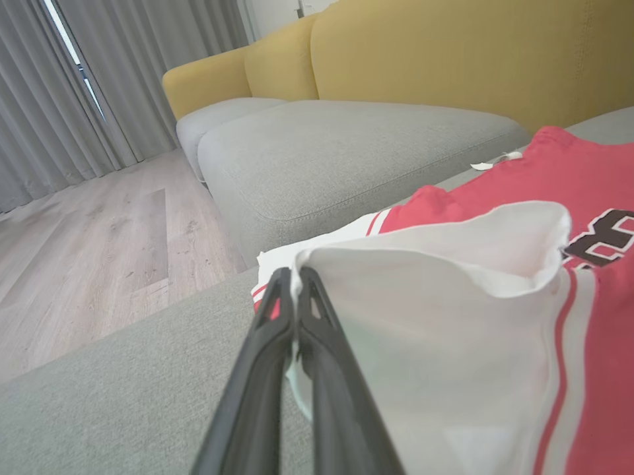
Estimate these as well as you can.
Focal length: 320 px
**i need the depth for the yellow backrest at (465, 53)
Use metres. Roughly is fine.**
0.74m

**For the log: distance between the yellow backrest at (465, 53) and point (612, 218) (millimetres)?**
648mm

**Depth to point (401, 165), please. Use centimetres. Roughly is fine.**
54cm

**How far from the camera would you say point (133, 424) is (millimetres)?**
180mm

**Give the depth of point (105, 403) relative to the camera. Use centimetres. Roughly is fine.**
20cm

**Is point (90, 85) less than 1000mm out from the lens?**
no

